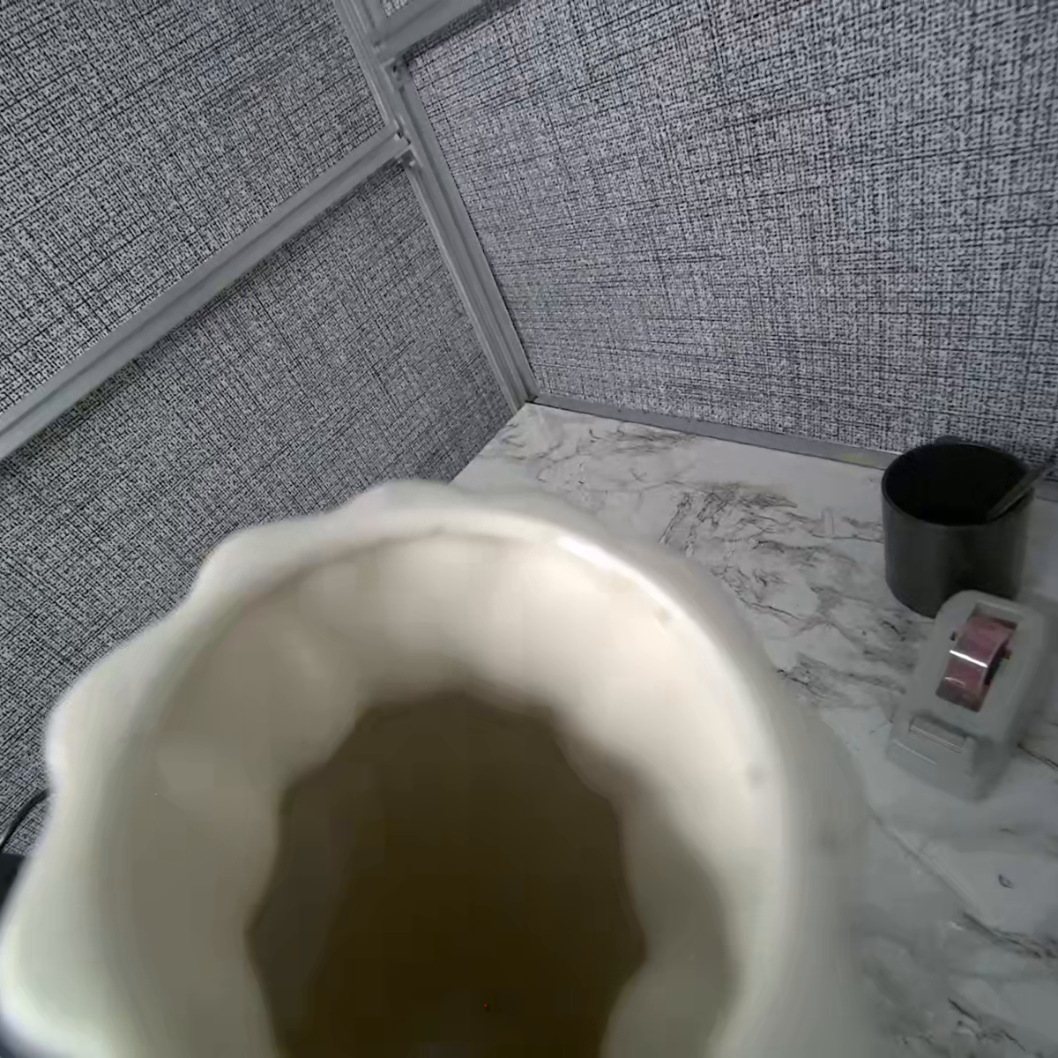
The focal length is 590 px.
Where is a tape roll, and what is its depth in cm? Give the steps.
Location: (982, 641)
Opposite edges: (954, 702), (994, 617)
Size in pixels = √((994 - 954)² + (702 - 617)²) = 94 px
Physical size ≈ 5.8 cm
Distance = focal length × physical size / size in pixels = 590 × 5.8 / 94 = 36.4 cm
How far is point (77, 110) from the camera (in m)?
0.588
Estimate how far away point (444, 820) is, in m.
0.084
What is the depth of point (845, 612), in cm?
48.6
